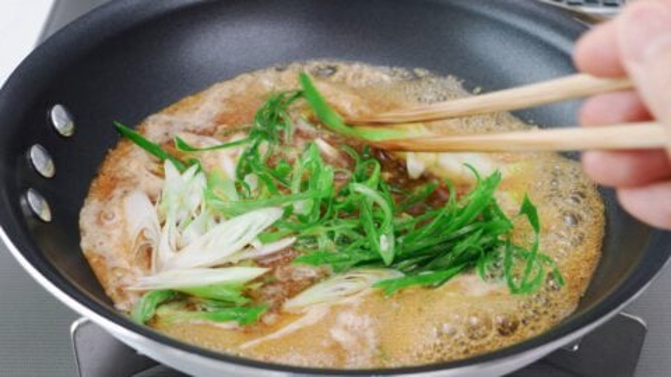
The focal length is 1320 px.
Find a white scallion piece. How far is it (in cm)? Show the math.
Pixel: (197, 278)
Edge pixels: (129, 288), (267, 270)
Apparent size = √((267 − 129)² + (288 − 270)²) = 139 px
Actual size ≈ 5.5 cm
Depth = focal length × actual size ÷ apparent size = 1320 × 5.5 ÷ 139 = 52.2 cm
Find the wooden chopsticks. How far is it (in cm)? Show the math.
Pixel: (499, 99)
Edge pixels: (348, 122), (628, 80)
Apparent size = √((628 − 348)² + (122 − 80)²) = 283 px
Actual size ≈ 10.1 cm
Depth = focal length × actual size ÷ apparent size = 1320 × 10.1 ÷ 283 = 47.1 cm
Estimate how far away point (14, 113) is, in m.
0.53
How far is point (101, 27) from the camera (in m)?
0.59
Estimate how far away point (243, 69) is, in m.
0.64
